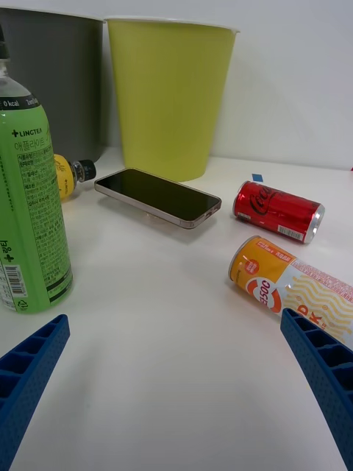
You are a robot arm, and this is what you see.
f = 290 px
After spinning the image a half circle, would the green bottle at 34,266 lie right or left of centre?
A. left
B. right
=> B
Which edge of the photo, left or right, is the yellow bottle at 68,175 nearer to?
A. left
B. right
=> A
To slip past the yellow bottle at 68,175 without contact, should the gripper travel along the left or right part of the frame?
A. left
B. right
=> B
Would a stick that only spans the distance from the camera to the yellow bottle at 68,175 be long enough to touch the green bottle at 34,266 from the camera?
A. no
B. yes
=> B
